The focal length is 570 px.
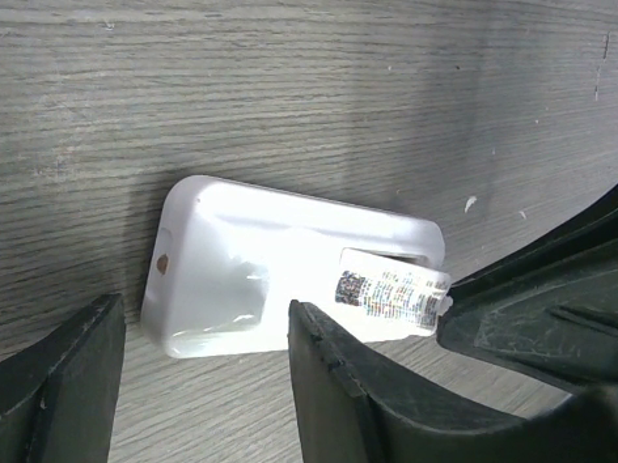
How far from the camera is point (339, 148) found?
20.0 cm

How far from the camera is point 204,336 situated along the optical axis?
14.8 cm

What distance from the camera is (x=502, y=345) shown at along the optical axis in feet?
0.67

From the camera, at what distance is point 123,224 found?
0.14m

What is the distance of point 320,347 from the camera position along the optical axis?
106 millimetres

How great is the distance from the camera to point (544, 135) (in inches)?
12.84

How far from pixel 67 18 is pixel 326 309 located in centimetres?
11.0

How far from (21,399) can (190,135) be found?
0.306ft

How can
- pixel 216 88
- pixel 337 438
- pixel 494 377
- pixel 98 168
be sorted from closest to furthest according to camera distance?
1. pixel 337 438
2. pixel 98 168
3. pixel 216 88
4. pixel 494 377

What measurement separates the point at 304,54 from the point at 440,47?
0.08 m

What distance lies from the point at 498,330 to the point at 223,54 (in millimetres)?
128

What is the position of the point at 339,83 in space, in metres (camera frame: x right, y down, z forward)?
(0.009, -0.049, 0.192)

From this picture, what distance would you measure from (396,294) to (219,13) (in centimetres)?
10.6

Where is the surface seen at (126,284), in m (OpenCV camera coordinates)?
(-0.049, 0.014, 0.146)

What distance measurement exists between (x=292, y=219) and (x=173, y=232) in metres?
0.04

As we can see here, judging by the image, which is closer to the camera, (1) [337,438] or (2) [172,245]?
(1) [337,438]

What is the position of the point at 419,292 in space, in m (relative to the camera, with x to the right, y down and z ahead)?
(0.037, 0.021, 0.204)

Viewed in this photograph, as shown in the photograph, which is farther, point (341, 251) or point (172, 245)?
point (341, 251)

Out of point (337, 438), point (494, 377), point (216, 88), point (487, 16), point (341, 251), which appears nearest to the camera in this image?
point (337, 438)

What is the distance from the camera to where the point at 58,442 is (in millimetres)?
80

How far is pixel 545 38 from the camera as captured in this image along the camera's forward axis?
0.30 meters

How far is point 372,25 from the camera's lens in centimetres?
19.7

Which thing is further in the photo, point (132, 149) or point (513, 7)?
point (513, 7)
